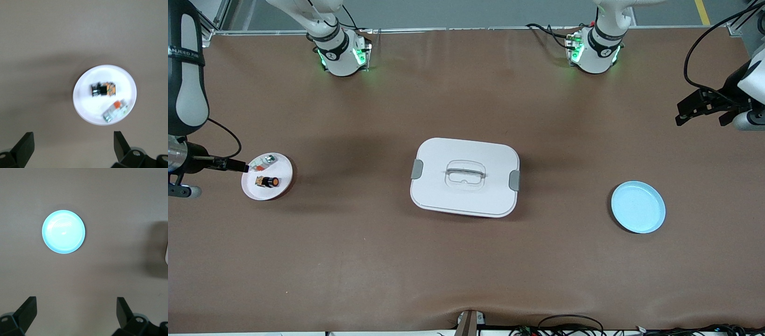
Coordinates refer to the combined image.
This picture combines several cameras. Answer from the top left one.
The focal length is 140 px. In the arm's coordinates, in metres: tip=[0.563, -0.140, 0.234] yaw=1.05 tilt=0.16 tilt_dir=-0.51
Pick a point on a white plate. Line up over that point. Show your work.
White plate: at (89, 105)
Going straight down, the gripper lands at: (77, 83)
Offset right in the picture ≈ 0.032 m
Offset up in the picture ≈ -0.072 m
Picture right, in the arm's axes = (cos(yaw), sin(yaw)) = (cos(1.05), sin(1.05)) = (0.498, 0.867)
Picture up, in the arm's axes = (-sin(yaw), cos(yaw)) = (-0.867, 0.498)
Move = offset right · picture right + offset up · picture up = 0.032 · (0.498, 0.867) + (-0.072) · (-0.867, 0.498) = (0.078, -0.008) m
Goal = tip + move = (0.563, -0.140) + (0.078, -0.008) = (0.641, -0.148) m
Length of the move = √(0.078² + (-0.008)²) = 0.078 m
Already lined up (within 0.02 m)? 0.078 ≥ 0.02, so no
